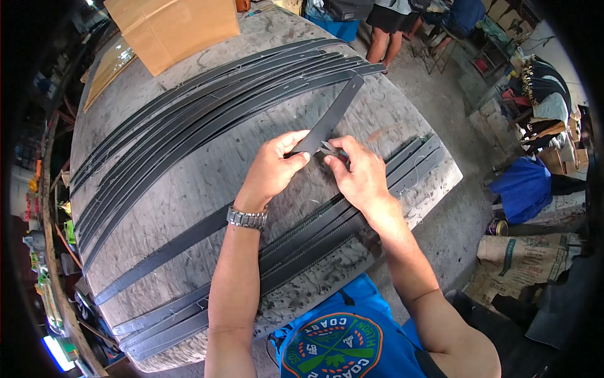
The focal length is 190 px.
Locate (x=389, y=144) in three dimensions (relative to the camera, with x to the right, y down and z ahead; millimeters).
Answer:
(187, -119, 392)

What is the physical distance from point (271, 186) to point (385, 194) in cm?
17.0

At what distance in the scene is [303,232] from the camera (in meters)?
0.34

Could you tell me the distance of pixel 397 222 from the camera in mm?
275

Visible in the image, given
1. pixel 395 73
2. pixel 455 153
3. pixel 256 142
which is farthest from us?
pixel 395 73

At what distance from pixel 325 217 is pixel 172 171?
352mm

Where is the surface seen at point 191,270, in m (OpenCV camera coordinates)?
(-0.236, 0.149, 0.330)

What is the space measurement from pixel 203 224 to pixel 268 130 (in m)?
0.24

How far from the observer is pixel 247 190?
0.874 ft

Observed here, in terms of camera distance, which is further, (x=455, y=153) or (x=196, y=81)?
(x=455, y=153)

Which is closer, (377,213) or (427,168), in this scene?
(377,213)

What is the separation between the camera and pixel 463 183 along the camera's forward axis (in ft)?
3.83

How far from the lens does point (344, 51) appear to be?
0.43 meters

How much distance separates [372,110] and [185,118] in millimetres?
447

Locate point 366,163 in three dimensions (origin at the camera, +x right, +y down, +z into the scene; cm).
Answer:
(8.9, -5.1, 27.3)

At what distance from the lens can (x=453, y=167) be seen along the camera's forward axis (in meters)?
0.39

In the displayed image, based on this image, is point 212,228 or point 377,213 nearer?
point 377,213

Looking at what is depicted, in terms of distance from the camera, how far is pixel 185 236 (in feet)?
1.12

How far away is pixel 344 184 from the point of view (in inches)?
11.31

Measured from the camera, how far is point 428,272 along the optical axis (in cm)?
27.9

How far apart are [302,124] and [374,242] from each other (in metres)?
0.29

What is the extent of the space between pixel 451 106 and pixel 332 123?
1.84 meters

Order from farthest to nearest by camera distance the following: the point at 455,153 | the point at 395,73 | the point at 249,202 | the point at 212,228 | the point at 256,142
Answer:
the point at 395,73 > the point at 455,153 > the point at 256,142 > the point at 212,228 > the point at 249,202
